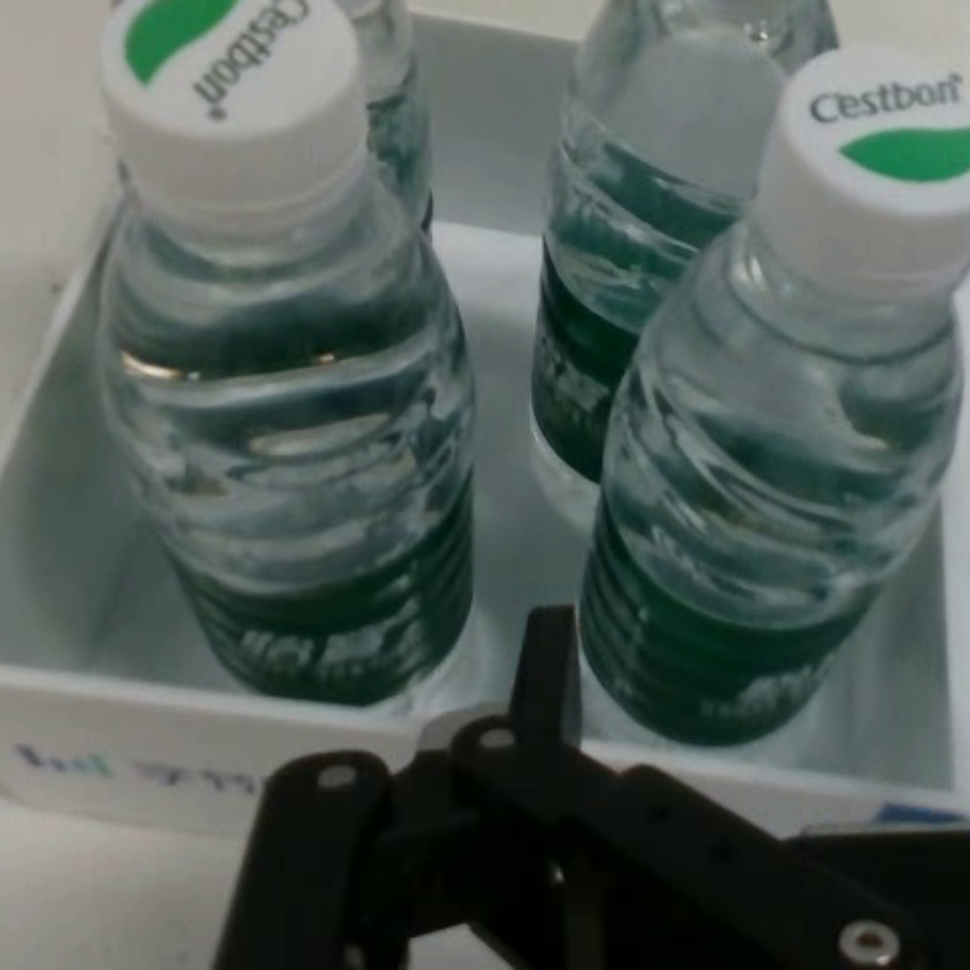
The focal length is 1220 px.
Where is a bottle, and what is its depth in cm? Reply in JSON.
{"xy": [287, 384], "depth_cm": 17.9}
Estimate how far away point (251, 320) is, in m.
0.170
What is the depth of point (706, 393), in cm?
18.8
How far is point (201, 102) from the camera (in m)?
0.145
